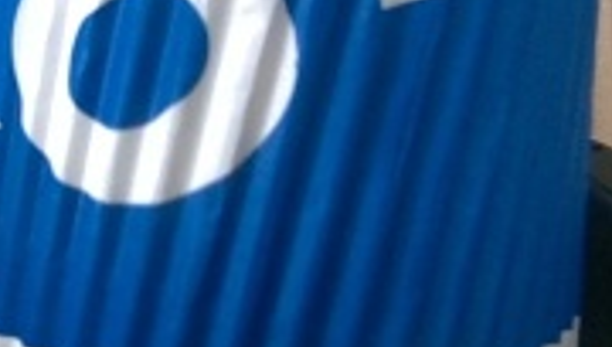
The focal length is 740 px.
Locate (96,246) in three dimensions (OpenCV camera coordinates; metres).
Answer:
(-0.014, 0.005, 0.047)

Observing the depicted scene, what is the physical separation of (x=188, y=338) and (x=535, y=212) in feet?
0.086

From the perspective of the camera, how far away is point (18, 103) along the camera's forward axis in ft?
0.158

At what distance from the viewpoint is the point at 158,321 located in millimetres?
47

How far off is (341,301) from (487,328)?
0.039 feet

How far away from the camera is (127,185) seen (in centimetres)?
4.6

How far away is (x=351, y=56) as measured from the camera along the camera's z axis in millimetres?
46

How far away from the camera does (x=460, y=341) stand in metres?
0.052

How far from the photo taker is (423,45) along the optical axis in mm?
47

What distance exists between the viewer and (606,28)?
16.9cm

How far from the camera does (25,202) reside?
4.9 cm

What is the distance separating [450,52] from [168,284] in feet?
0.075

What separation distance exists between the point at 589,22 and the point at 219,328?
0.116 feet

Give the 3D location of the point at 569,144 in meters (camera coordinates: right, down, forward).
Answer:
(0.019, -0.002, 0.059)

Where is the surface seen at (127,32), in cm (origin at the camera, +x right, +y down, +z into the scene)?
(-1.1, -0.9, 4.5)

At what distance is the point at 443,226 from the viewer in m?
0.050
